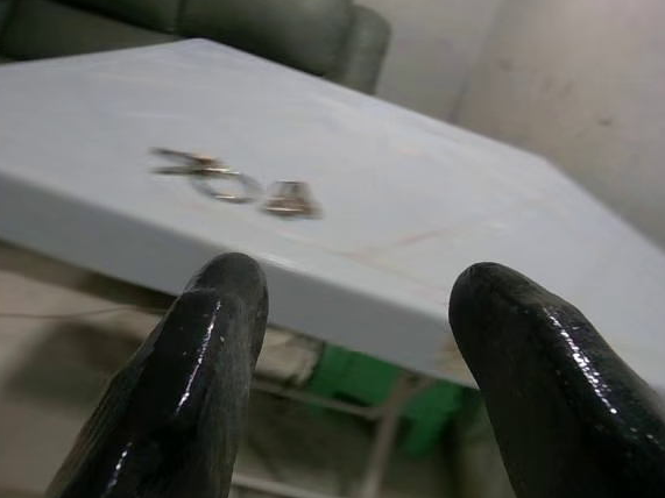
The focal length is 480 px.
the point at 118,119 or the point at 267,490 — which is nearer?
the point at 118,119

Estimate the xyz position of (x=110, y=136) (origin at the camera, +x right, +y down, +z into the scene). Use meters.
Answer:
(-0.155, -0.079, 0.325)

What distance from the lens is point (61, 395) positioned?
0.91m

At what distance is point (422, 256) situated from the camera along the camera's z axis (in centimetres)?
32.7

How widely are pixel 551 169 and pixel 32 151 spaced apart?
87.5cm

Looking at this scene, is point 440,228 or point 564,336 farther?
point 440,228

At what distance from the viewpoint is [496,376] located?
0.275ft

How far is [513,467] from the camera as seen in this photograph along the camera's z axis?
0.254ft

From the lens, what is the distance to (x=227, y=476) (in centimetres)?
7.3

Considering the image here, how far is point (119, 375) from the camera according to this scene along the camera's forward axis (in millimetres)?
64

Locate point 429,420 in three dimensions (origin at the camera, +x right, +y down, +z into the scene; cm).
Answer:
(21.2, 37.4, 103.3)

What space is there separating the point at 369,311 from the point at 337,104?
0.56 metres

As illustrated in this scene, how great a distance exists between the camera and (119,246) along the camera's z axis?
24.2cm

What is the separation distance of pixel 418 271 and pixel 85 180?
0.668 ft

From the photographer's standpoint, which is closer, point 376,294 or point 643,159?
point 376,294

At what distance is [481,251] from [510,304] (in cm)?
30.8

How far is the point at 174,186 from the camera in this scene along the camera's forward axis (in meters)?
0.29

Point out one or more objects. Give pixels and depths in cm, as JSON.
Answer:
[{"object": "keys", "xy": [228, 178], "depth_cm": 33.0}]
